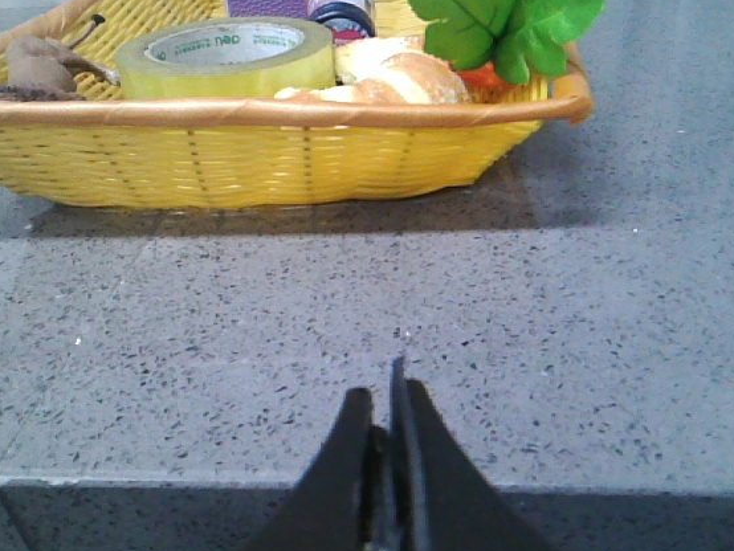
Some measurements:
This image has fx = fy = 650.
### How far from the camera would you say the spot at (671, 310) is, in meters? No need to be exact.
From the lens, the spot at (671, 310) is about 0.23 m away.

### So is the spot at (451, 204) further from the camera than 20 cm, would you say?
yes

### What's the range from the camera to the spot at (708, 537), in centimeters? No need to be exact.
Relative to the camera, the spot at (708, 537) sits at a depth of 18 cm.

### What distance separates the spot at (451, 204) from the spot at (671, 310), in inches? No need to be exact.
Between the spot at (451, 204) and the spot at (671, 310), the distance is 4 in.

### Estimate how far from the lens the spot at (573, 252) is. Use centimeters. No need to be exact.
The spot at (573, 252) is at a depth of 26 cm.

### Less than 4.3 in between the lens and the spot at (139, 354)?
no

